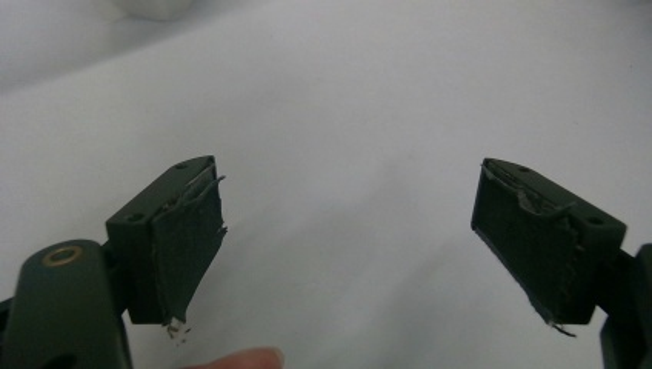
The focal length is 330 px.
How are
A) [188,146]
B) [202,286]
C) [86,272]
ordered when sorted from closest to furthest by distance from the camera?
1. [86,272]
2. [202,286]
3. [188,146]

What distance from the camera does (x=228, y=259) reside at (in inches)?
4.63

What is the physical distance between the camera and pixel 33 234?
0.111 m

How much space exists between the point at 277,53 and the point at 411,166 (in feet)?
0.285

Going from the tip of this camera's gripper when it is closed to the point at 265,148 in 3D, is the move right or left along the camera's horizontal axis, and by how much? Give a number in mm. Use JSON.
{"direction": "left", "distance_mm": 30}

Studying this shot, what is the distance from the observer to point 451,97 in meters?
0.171

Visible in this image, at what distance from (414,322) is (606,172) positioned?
0.130 metres

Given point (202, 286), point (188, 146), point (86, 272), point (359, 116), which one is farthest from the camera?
point (359, 116)

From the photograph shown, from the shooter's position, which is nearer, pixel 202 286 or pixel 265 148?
pixel 202 286

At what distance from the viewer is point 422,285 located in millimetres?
124

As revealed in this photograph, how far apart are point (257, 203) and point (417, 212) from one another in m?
0.065

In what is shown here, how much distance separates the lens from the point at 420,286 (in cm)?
12.4

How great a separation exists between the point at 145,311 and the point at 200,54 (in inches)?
4.99

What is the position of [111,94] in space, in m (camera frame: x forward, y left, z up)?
(0.141, 0.091, 0.038)

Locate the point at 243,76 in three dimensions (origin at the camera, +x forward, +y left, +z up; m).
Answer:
(0.156, 0.039, 0.051)

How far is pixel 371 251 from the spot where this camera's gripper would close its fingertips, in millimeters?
38

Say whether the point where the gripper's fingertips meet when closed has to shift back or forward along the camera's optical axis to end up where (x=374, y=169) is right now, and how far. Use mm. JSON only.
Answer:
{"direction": "forward", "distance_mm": 36}

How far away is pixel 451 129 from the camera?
0.161 metres

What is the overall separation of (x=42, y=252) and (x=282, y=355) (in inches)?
2.83

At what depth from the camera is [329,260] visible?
123mm

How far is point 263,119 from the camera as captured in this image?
0.147 m

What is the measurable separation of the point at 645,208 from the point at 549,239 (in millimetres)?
133

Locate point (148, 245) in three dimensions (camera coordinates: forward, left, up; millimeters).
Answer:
(67, 36, -12)

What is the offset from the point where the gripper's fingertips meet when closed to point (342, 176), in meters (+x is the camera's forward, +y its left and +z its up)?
(0.032, -0.002, -0.001)

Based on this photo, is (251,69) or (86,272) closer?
(86,272)

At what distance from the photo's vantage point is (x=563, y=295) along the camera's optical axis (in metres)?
0.070
